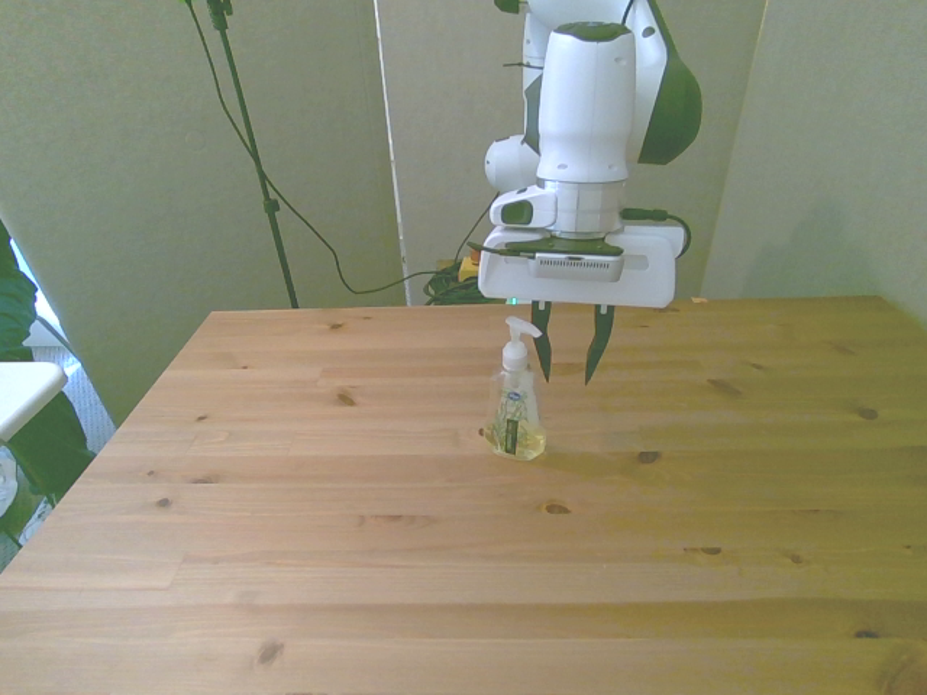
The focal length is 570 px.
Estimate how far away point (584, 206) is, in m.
0.520
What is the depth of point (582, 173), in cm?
51.0
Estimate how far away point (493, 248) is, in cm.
57.5
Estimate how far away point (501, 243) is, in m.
0.573
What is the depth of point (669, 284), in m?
0.558
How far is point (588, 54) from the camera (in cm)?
47.4
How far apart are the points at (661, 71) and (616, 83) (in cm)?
11.8
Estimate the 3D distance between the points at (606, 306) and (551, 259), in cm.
7.5
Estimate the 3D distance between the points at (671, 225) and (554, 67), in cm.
18.3
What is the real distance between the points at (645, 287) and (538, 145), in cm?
17.7
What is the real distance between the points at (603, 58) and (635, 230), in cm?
15.6
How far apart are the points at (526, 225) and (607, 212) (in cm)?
7.6
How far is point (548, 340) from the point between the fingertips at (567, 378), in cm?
5.5
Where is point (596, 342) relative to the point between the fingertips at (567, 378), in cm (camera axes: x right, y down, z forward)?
2.4, -4.0, -3.6
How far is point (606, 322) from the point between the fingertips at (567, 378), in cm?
8.4
